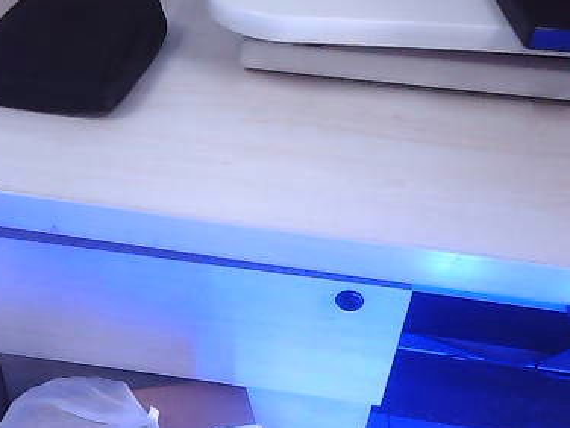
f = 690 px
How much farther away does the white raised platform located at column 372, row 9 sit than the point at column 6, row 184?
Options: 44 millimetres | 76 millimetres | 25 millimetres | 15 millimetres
76 millimetres
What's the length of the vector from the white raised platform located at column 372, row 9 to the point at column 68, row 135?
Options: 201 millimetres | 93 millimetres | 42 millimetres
201 millimetres
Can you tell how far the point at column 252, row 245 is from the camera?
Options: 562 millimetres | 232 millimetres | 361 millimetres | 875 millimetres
361 millimetres
